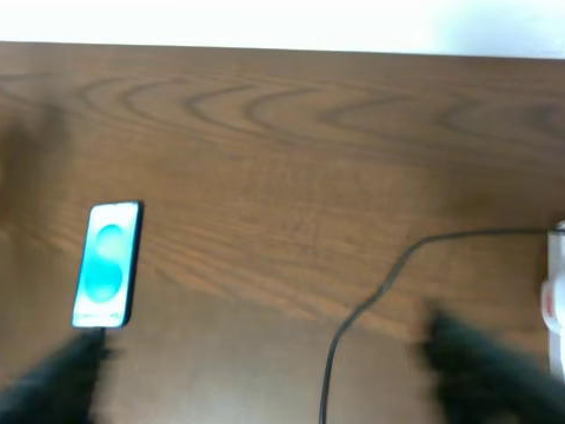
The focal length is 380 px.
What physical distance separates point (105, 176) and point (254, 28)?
290 mm

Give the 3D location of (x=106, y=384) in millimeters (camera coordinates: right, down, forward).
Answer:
(-199, 196, 415)

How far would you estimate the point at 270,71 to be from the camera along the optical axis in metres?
0.533

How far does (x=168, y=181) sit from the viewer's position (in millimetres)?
496

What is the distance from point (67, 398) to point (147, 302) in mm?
389

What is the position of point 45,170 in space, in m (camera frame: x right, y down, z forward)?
(-0.355, -0.063, 0.538)

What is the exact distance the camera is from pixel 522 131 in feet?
1.464

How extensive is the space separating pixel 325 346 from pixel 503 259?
0.650 feet

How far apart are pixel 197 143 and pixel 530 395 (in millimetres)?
488

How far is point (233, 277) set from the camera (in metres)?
0.437

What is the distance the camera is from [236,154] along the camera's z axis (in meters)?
0.494

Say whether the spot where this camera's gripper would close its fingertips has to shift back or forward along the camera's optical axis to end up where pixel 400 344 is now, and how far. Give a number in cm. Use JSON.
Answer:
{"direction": "forward", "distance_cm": 29.3}

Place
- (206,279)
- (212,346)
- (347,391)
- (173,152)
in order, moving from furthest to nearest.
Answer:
(173,152), (206,279), (212,346), (347,391)

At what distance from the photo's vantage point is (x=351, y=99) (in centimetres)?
49.6

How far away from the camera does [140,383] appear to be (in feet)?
1.345

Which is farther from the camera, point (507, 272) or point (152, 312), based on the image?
point (152, 312)

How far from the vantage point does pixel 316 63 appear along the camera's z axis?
525 mm

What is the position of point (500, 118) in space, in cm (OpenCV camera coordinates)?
(24.7, -10.7, 45.5)

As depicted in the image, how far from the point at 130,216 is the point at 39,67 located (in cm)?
36.8

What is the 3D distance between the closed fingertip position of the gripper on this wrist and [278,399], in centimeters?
32.9

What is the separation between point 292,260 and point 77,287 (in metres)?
0.274

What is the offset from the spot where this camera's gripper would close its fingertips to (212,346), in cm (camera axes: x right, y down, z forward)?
(-6.8, 11.3, 31.8)

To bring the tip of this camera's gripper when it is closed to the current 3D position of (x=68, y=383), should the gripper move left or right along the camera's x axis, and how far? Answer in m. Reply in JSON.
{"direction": "left", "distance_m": 0.035}

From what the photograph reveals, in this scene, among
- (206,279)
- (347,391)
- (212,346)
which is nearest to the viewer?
(347,391)

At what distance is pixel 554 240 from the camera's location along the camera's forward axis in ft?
1.255

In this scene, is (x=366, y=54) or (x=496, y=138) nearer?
(x=496, y=138)

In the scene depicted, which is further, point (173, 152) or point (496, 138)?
point (173, 152)
